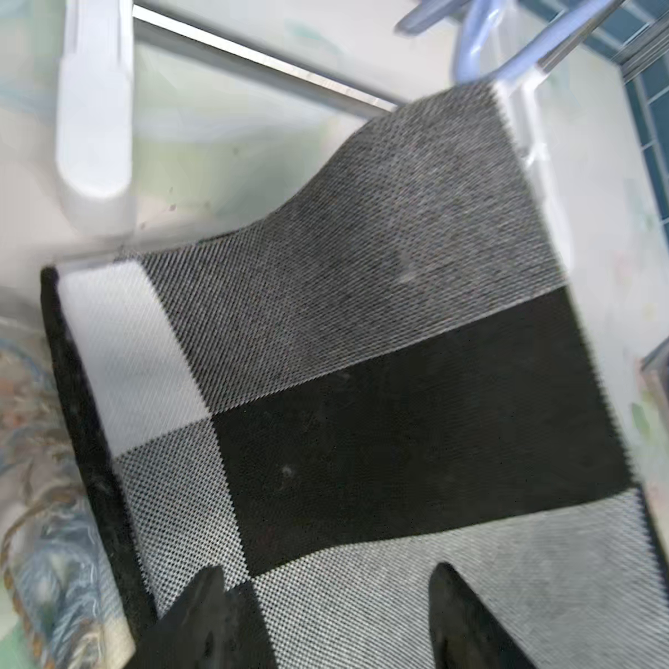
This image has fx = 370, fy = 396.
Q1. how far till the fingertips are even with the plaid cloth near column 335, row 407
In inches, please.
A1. 3in.

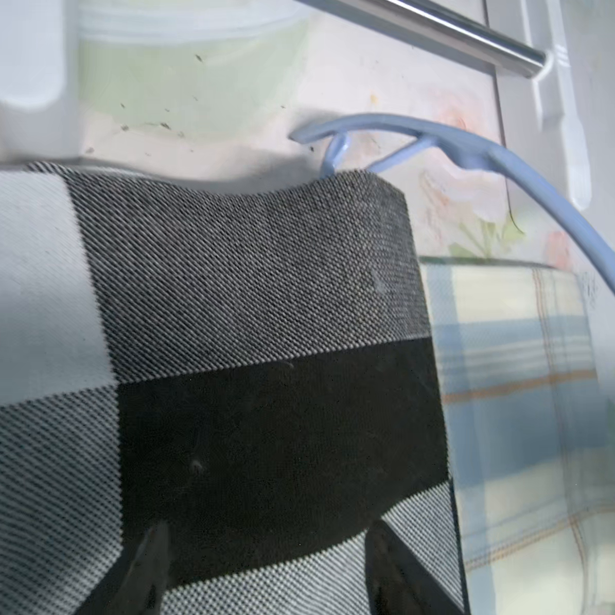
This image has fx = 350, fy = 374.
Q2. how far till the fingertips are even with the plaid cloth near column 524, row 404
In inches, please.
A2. 5in.

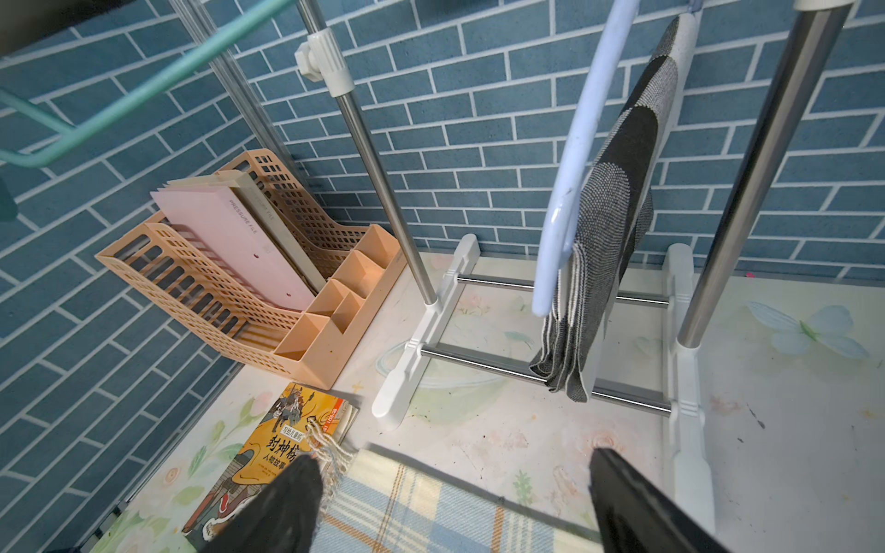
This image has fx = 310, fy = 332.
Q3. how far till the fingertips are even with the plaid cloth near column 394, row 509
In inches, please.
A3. 6in.

